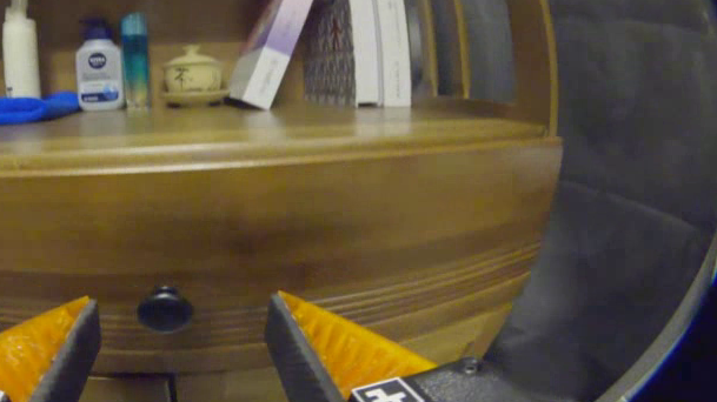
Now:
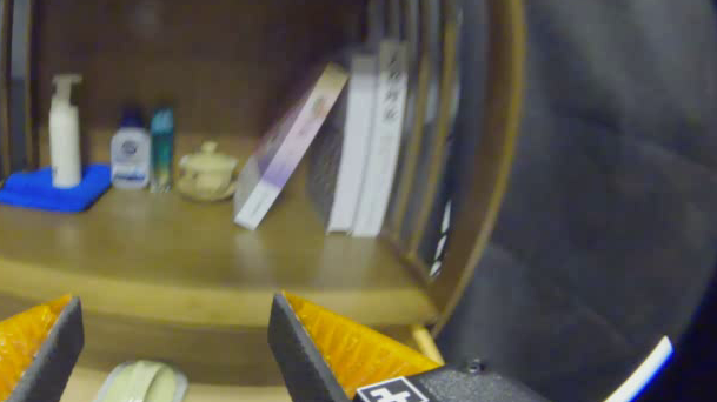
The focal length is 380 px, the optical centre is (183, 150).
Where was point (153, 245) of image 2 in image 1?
[146, 125]
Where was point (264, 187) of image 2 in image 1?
[270, 56]
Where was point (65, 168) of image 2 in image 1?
[20, 78]
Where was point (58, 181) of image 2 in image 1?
[12, 94]
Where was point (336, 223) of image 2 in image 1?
[362, 94]
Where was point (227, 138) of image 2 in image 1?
[210, 43]
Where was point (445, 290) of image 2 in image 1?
[533, 99]
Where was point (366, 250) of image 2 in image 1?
[411, 112]
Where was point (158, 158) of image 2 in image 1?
[132, 71]
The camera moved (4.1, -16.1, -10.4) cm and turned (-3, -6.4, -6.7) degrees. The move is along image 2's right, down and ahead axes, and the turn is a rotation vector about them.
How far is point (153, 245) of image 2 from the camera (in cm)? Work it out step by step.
In image 1: (146, 125)
Lens distortion: too large to triangulate
Depth by eye ≈ 40.9 cm
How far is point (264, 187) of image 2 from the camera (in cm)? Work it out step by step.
In image 1: (270, 56)
Lens distortion: too large to triangulate
Depth by eye ≈ 44.1 cm
